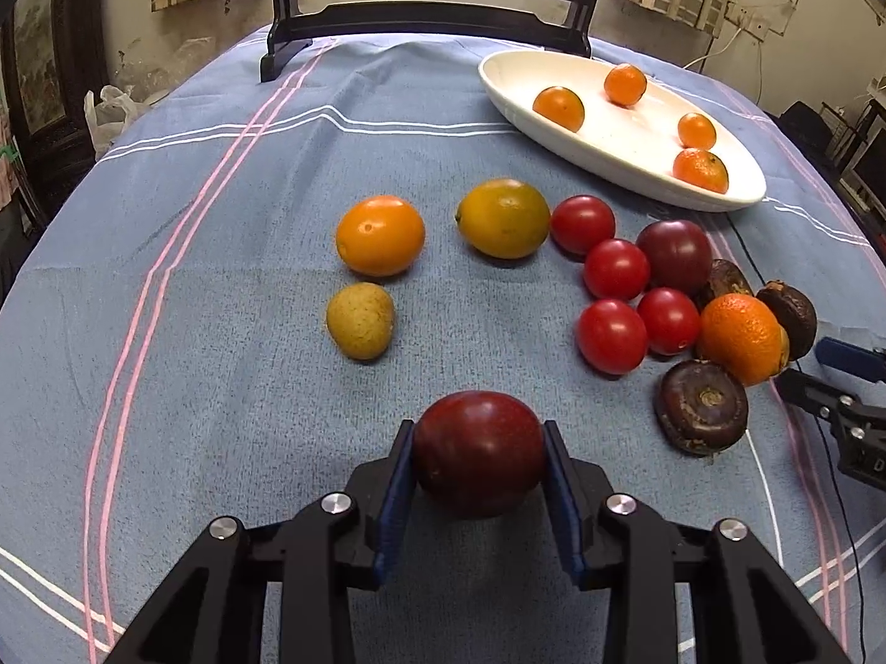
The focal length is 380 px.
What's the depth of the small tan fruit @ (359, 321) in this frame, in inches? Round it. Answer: 5 in
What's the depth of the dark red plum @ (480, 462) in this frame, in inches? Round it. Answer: 4 in
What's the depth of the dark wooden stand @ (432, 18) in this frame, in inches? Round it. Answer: 12 in
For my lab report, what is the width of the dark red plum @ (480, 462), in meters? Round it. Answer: 0.03 m
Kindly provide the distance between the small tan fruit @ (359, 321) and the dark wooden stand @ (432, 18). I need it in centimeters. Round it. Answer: 40 cm
